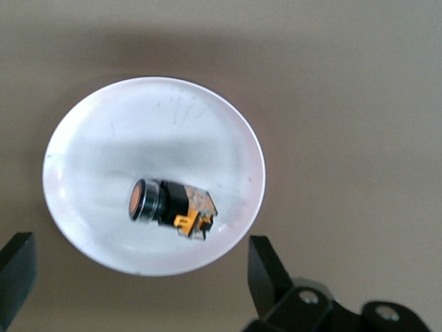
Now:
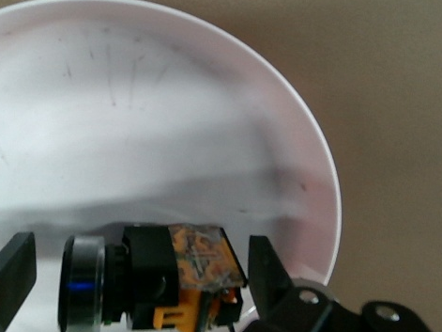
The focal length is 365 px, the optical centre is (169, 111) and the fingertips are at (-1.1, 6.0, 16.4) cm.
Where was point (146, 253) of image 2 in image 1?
[175, 193]
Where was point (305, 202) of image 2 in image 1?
[248, 188]
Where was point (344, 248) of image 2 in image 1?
[261, 214]
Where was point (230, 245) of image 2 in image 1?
[211, 198]
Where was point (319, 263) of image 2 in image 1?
[248, 217]
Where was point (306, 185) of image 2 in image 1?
[251, 179]
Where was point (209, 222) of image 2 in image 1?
[202, 187]
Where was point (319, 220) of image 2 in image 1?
[252, 197]
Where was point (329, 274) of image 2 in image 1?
[251, 223]
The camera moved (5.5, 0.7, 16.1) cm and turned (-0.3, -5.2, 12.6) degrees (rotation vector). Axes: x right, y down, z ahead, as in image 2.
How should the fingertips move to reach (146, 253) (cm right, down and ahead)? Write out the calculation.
In image 1: (175, 193)
Lens distortion: small
Without the rotation = (175, 193) rotated by (0.3, 5.2, -12.6) degrees = (226, 185)
Parallax in x = 226 − 146 = 80 px
Pixels from centre = 226 − 169 = 57 px
Depth = (focal length × move right − pixels from centre × move ahead) ÷ parallax = (365 × 5.5 − 57 × 16.1) ÷ 80 = (2007.5 − 917.7) ÷ 80 = 1089.8 ÷ 80 = 13.6 cm
Right of the camera = (x − centre x) × depth ÷ focal length = (146 − 169) × 13.6 ÷ 365 = -0.9 cm
Down from the camera = (y − centre y) × depth ÷ focal length = (253 − 111) × 13.6 ÷ 365 = 5.3 cm
From the fingertips = (right, down, depth) − fingertips = (-0.9, 5.3, 13.6) − (-1.1, 6.0, 16.4) = (0.2, -0.7, -2.8) cm
If I closed now, would that point be between the fingertips? maybe
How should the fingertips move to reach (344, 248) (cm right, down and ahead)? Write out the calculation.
In image 1: (261, 214)
Lens distortion: small
Without the rotation = (261, 214) rotated by (0.3, 5.2, -12.6) degrees = (318, 188)
Parallax in y = 188 − 248 = -60 px
Pixels from centre = 188 − 111 = 77 px
Depth = (focal length × move down − pixels from centre × move ahead) ÷ parallax = (365 × 0.7 − 77 × 16.1) ÷ (-60) = (255.5 − 1239.7) ÷ (-60) = -984.2 ÷ (-60) = 16.4 cm
Right of the camera = (x − centre x) × depth ÷ focal length = (344 − 169) × 16.4 ÷ 365 = 7.9 cm
Down from the camera = (y − centre y) × depth ÷ focal length = (248 − 111) × 16.4 ÷ 365 = 6.2 cm
From the fingertips = (right, down, depth) − fingertips = (7.9, 6.2, 16.4) − (-1.1, 6.0, 16.4) = (9.0, 0.2, 0.0) cm
If I closed now, would that point be between the fingertips? no
